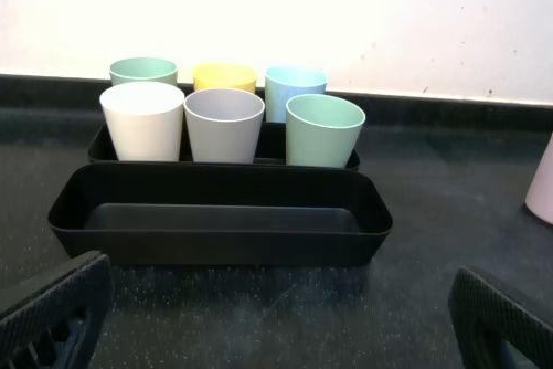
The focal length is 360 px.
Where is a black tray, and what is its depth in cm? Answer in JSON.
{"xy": [161, 213], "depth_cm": 34.1}
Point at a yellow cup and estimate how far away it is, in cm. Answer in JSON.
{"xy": [215, 75], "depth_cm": 45.9}
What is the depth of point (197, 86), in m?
0.432
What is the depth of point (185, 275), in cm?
28.4
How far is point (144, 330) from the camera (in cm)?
24.1
